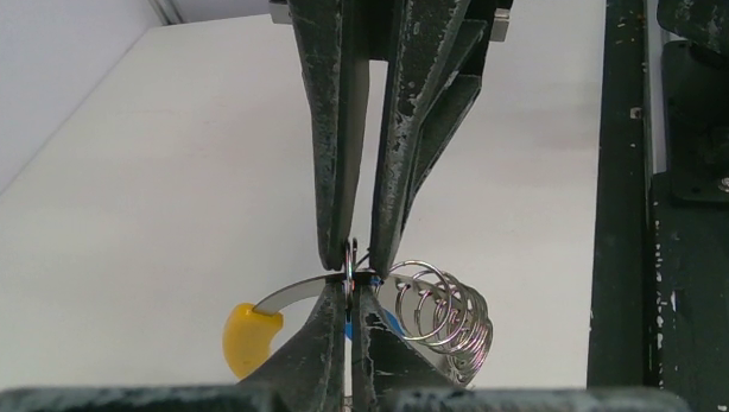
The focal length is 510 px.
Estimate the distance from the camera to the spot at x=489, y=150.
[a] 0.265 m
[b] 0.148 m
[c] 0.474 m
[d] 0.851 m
[c]
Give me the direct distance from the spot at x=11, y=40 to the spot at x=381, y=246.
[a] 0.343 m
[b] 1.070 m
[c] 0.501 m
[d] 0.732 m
[d]
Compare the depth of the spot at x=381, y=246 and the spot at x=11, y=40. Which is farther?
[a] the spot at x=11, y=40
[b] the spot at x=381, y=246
[a]
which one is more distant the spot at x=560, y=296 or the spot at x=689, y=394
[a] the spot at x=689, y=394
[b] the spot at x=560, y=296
[b]
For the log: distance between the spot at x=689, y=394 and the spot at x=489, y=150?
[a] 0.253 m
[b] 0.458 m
[a]
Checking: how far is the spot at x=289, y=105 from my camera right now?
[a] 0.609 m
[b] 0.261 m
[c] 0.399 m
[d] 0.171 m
[a]
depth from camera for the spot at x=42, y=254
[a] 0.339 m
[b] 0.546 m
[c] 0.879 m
[b]
